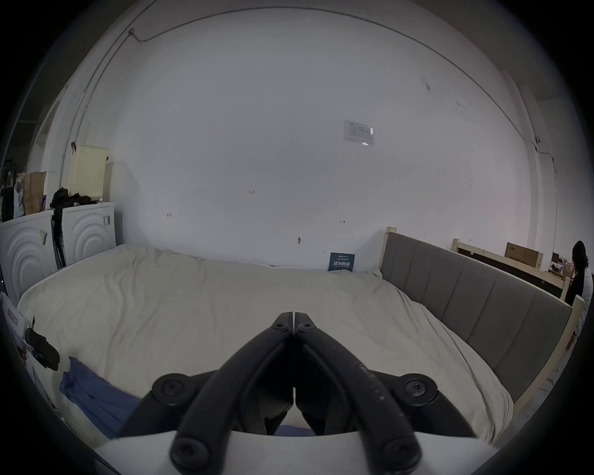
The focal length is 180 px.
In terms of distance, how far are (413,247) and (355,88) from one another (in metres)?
1.203

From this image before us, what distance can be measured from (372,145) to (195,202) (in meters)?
1.306

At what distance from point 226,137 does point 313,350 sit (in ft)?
4.233

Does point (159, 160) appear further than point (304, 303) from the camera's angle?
Yes

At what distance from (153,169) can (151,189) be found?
162 mm

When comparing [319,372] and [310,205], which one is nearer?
[319,372]

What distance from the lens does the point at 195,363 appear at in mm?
317

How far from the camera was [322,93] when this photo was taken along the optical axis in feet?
3.170

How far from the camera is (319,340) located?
7.4 centimetres

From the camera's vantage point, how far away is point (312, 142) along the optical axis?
3.411 feet

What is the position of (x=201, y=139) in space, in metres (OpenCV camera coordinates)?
(-0.678, -0.698, 1.000)

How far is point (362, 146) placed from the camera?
1.052 m

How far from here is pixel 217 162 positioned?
1039 millimetres

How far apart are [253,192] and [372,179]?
31.96 inches

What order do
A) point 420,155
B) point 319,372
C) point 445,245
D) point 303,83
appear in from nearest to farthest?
point 319,372 → point 303,83 → point 420,155 → point 445,245

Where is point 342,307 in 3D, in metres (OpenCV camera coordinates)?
(0.188, 0.290, 0.680)

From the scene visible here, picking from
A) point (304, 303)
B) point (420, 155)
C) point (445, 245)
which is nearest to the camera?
point (304, 303)

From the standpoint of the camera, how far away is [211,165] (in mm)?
1042

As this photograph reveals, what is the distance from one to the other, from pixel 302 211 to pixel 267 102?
0.815 meters

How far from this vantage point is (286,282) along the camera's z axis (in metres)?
0.890

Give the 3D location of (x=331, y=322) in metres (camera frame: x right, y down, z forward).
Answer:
(0.124, 0.302, 0.575)

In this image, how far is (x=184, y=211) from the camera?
1.089 meters
